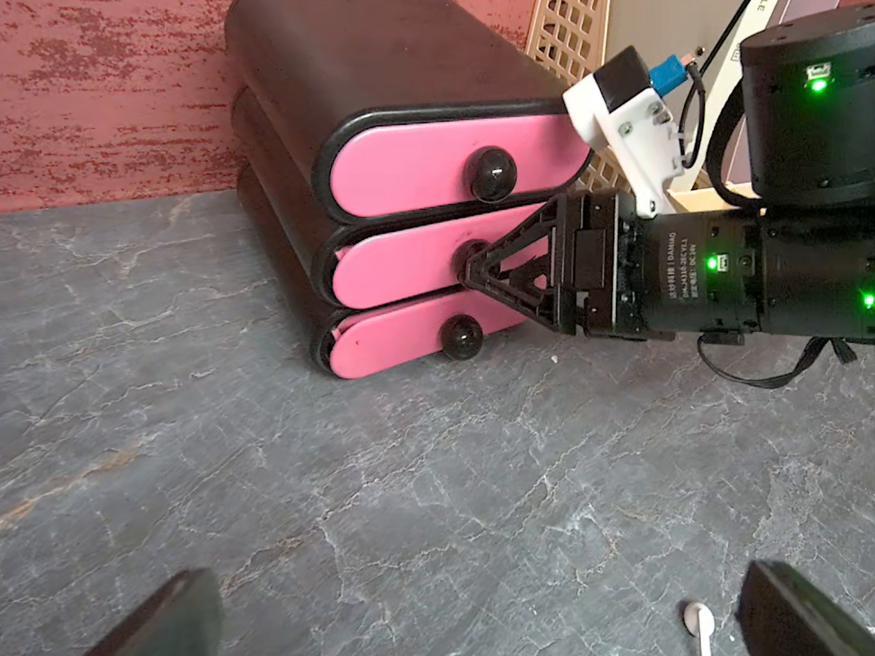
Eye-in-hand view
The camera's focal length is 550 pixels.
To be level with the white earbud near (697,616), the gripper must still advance 13.2 cm.
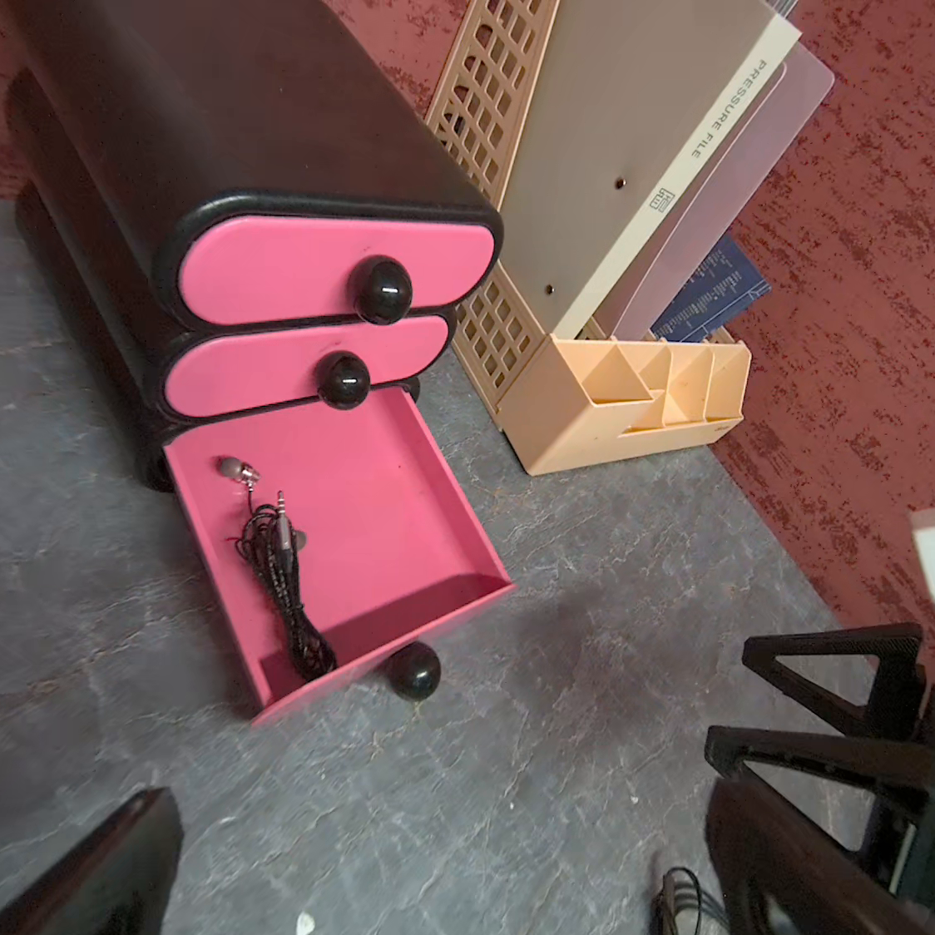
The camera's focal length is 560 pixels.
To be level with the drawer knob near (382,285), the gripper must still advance 21.3 cm.
